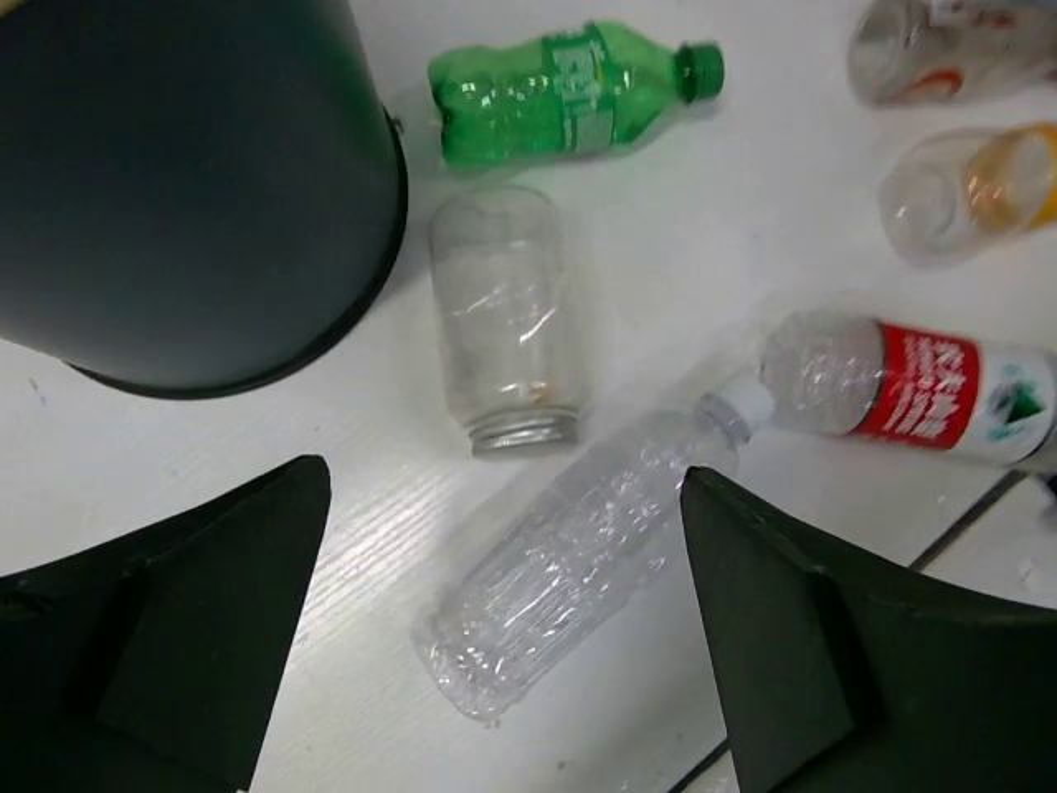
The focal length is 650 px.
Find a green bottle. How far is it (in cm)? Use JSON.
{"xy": [582, 91], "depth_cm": 32.8}
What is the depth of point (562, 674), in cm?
33.3
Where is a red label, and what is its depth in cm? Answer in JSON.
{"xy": [930, 387], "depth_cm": 30.7}
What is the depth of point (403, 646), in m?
0.331
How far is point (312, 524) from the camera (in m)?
0.140
